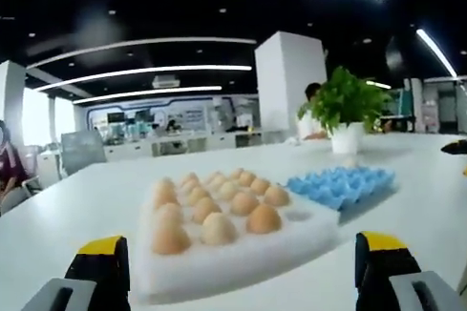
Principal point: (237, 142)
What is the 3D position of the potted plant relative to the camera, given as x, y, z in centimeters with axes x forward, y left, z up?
(68.7, -41.7, 14.7)
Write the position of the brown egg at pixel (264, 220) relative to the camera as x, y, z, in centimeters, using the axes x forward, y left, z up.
(20.9, -2.8, -8.4)
